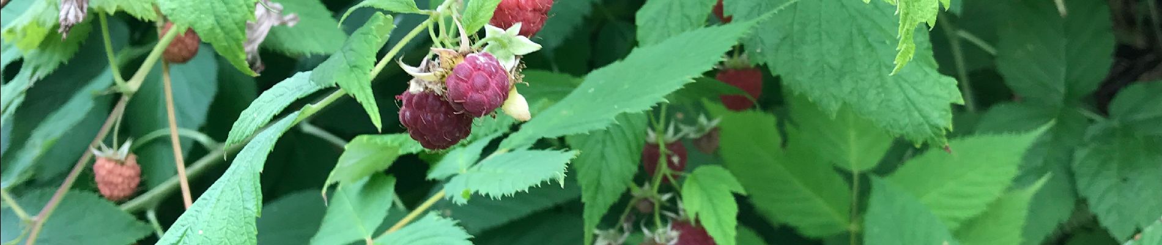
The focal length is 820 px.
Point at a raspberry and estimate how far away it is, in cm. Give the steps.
Pixel: (432, 120)
Opposite edges: (395, 98), (464, 137)
Apparent size = √((464 − 395)² + (137 − 98)²) = 79 px
Physical size ≈ 1.7 cm
Distance from the camera = focal length × physical size / apparent size = 820 × 1.7 / 79 = 17.6 cm
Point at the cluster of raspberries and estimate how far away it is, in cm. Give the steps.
Pixel: (455, 102)
Opposite edges: (408, 133), (503, 68)
Apparent size = √((503 − 408)² + (133 − 68)²) = 115 px
Physical size ≈ 2.3 cm
Distance from the camera = focal length × physical size / apparent size = 820 × 2.3 / 115 = 16.4 cm
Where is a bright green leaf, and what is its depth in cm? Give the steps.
Pixel: (631, 82)
Opposite edges: (503, 147), (752, 22)
Apparent size = √((752 − 503)² + (147 − 22)²) = 279 px
Physical size ≈ 7.4 cm
Distance from the camera = focal length × physical size / apparent size = 820 × 7.4 / 279 = 21.7 cm
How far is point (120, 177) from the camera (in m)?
0.304
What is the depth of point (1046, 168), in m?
0.290
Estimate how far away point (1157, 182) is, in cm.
26.5
